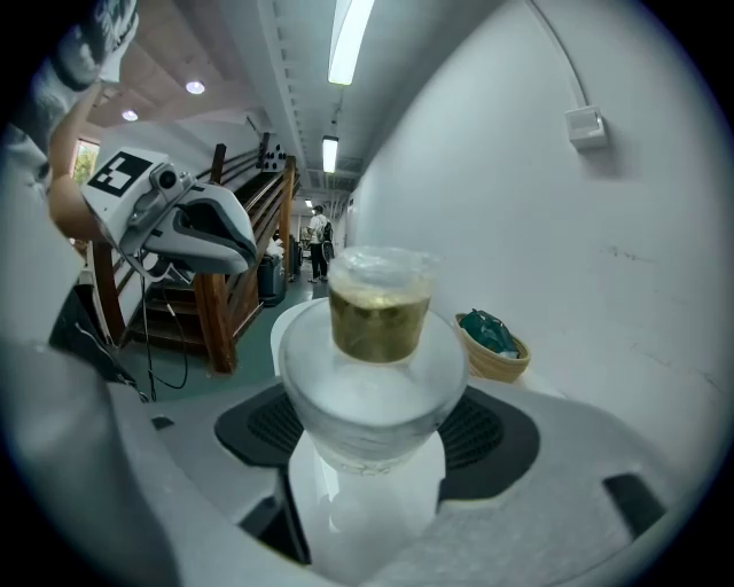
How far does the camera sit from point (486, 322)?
33.9 cm

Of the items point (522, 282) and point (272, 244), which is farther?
point (272, 244)

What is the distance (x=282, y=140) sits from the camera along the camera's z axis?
1887 mm

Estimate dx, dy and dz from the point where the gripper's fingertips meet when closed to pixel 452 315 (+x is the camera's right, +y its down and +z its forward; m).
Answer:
(0.347, 0.051, 0.547)

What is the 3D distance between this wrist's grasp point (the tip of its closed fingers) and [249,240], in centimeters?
13.6

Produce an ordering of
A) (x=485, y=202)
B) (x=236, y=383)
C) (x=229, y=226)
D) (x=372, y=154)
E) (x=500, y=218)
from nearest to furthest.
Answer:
1. (x=229, y=226)
2. (x=500, y=218)
3. (x=485, y=202)
4. (x=236, y=383)
5. (x=372, y=154)

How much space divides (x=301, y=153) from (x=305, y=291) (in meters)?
2.598

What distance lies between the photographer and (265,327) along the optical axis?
1844 millimetres

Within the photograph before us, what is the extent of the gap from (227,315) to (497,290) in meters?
1.550

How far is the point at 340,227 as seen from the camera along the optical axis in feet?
14.102

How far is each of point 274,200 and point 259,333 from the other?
1836mm

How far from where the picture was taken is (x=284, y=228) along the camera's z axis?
2.659 m

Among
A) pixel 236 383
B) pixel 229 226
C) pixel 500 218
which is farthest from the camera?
pixel 236 383

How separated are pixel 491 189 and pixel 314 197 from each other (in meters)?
4.500

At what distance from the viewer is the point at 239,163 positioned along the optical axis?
290.6 centimetres

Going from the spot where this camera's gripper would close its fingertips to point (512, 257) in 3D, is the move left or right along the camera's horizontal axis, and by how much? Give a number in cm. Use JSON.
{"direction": "right", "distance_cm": 41.4}

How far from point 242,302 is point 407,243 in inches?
67.76

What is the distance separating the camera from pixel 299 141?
2.160 m

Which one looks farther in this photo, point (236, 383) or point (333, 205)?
point (333, 205)

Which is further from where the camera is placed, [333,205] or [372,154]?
[333,205]

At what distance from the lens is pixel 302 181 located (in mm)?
3701

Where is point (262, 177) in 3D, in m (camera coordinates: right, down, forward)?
(-3.046, -3.252, 3.986)

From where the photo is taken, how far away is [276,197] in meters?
2.216

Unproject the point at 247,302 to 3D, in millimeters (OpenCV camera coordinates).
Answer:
(-1366, 136, 1719)

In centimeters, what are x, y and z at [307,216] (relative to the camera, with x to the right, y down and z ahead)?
(-158.2, -195.1, 421.0)

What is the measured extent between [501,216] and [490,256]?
0.131 metres

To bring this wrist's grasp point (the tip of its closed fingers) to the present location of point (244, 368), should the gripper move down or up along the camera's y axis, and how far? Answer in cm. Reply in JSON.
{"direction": "down", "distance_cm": 60.2}
